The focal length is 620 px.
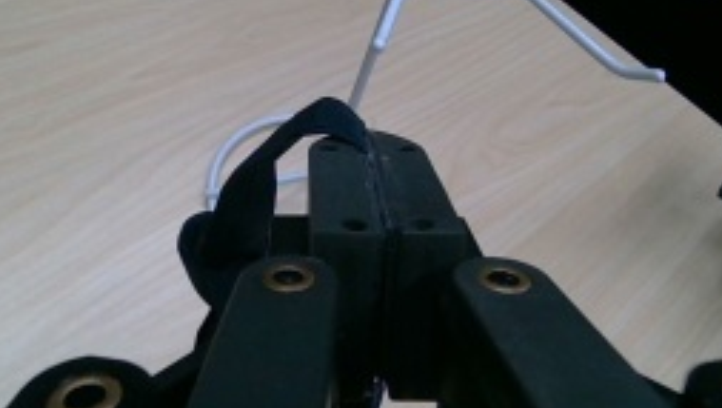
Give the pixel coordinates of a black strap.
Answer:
[263, 178]

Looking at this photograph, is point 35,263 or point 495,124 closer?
point 35,263

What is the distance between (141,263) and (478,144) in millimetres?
258

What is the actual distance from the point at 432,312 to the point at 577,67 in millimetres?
529

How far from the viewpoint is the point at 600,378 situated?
0.063 metres

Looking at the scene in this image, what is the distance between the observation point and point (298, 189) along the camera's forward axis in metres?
0.391

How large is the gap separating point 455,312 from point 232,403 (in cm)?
3.2

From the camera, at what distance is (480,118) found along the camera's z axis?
484 mm

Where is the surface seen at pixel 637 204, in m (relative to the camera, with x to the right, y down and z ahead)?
(0.207, 0.000, 0.479)

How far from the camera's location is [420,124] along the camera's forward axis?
1.509ft

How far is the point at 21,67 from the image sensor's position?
0.382m

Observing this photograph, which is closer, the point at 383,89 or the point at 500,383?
the point at 500,383

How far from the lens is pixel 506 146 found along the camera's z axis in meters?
0.473

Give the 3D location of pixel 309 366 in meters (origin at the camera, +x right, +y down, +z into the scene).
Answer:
(-0.005, 0.016, 0.062)

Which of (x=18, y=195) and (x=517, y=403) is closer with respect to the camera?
(x=517, y=403)

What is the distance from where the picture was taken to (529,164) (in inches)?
18.49

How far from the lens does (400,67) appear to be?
0.491 m
